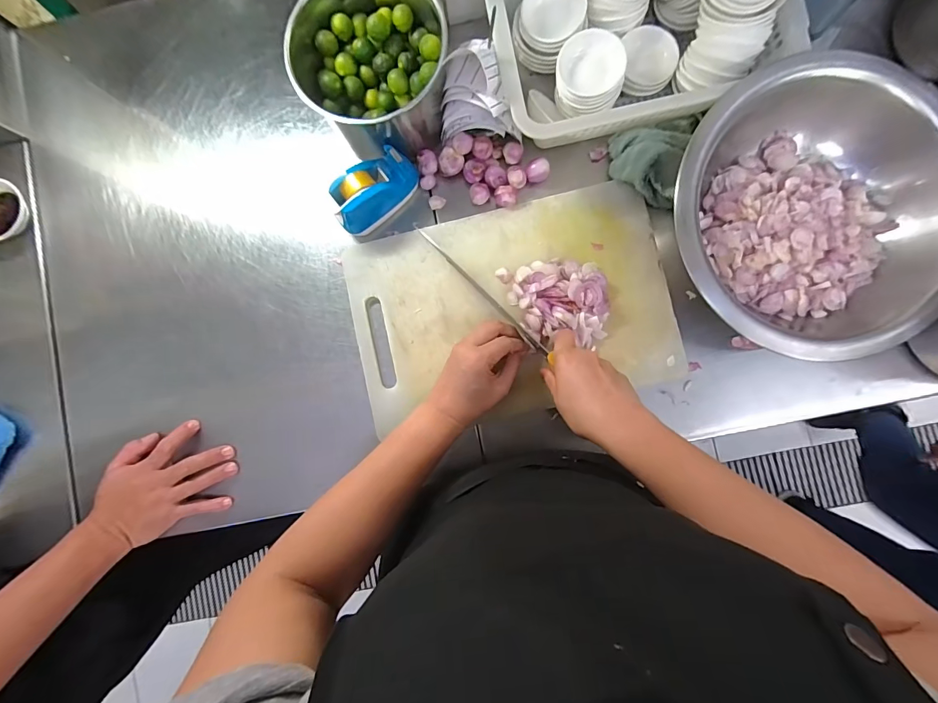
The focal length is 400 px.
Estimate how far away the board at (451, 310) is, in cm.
51.1
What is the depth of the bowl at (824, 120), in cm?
44.4
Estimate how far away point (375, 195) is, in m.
0.47
